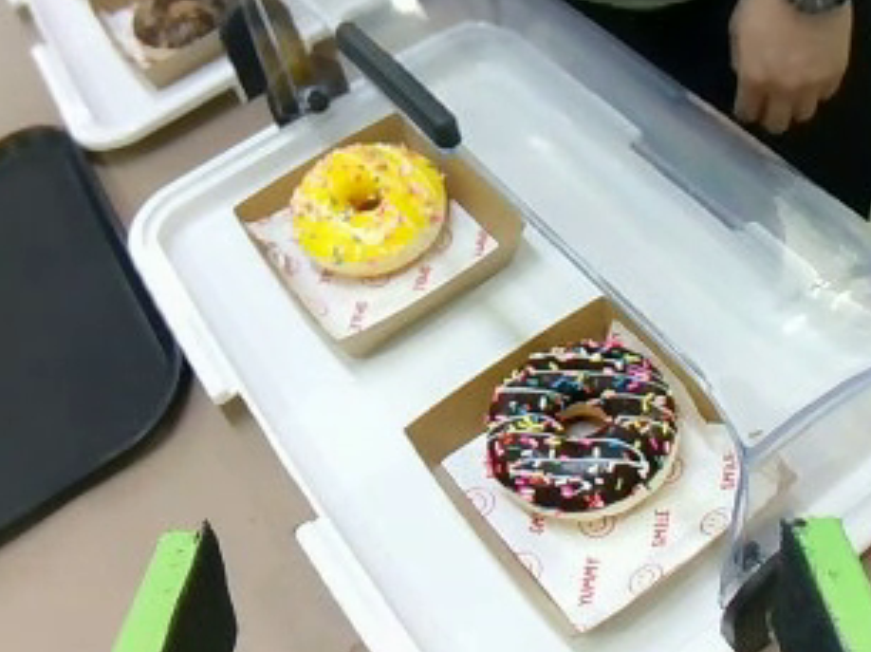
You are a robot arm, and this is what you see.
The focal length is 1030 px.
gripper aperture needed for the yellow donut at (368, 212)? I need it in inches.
3.7

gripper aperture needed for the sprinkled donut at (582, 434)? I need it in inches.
3.5

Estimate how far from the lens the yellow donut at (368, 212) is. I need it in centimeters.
61.0

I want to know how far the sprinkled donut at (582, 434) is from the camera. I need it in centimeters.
48.4

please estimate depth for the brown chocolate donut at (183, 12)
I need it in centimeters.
78.5

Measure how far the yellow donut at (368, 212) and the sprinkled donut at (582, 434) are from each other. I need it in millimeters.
208

